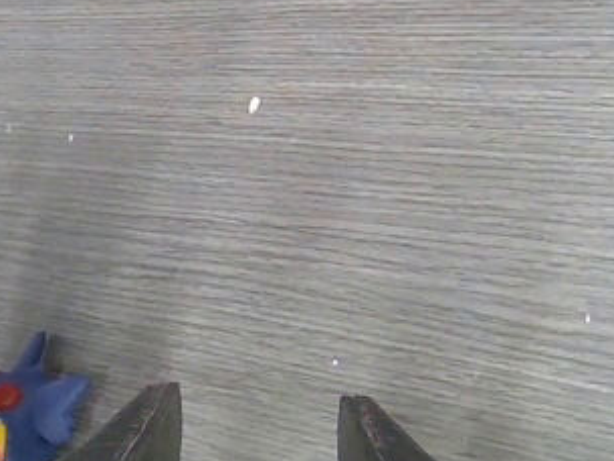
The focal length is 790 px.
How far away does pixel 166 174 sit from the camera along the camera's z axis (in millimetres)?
292

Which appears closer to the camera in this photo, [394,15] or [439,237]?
[439,237]

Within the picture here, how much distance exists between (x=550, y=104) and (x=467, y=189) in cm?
3.4

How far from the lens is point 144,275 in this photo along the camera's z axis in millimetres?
284

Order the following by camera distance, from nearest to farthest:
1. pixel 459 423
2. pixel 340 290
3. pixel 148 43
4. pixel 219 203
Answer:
pixel 459 423, pixel 340 290, pixel 219 203, pixel 148 43

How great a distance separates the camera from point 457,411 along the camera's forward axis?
230mm

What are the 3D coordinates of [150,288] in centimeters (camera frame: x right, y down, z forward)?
(-5.6, 2.1, 28.2)

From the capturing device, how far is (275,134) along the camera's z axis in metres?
0.28

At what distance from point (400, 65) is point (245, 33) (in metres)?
0.06

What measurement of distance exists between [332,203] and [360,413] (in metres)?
0.14

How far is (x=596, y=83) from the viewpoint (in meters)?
0.24

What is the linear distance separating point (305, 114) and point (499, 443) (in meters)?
0.13

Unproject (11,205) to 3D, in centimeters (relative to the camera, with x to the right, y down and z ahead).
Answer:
(-12.0, -1.0, 31.8)

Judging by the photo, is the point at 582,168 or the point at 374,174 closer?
the point at 582,168

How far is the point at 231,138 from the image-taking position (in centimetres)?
28.5

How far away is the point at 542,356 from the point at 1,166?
22.6 cm

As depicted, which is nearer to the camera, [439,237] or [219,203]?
[439,237]

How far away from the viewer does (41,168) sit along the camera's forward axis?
1.037 feet

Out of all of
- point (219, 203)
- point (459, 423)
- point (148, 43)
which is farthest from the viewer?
point (148, 43)

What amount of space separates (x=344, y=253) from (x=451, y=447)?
0.229ft

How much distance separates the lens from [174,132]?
0.29 meters

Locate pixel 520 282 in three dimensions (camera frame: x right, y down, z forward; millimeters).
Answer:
(62, 15, 234)

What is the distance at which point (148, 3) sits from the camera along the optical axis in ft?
1.03
